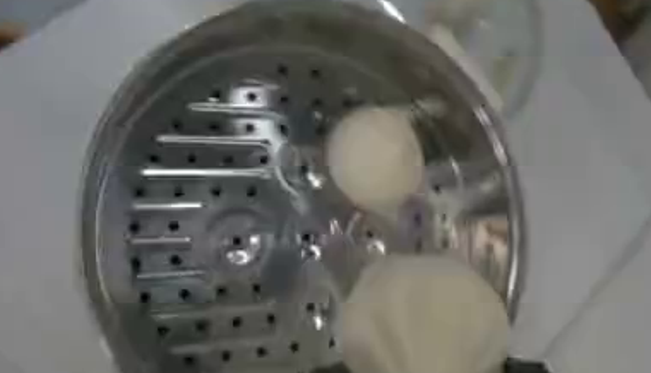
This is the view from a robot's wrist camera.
(1) camera to the round white bun at (374, 156) distance pls
Measure in centimeters. Return JSON.
Solution: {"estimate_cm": 36.7}
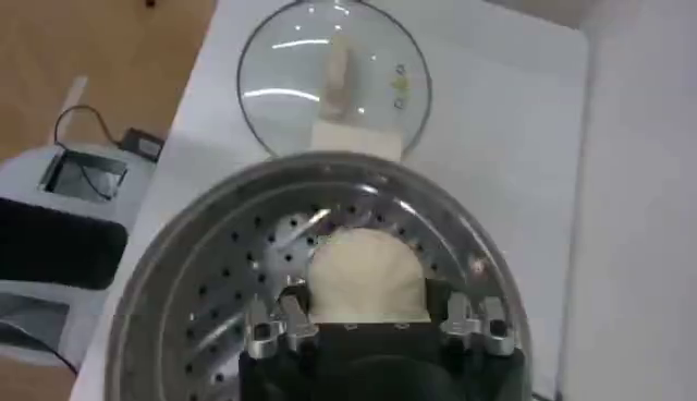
(2) camera to pixel (407, 242) distance pls
Measure in centimeters. Return JSON.
Solution: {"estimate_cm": 32.7}
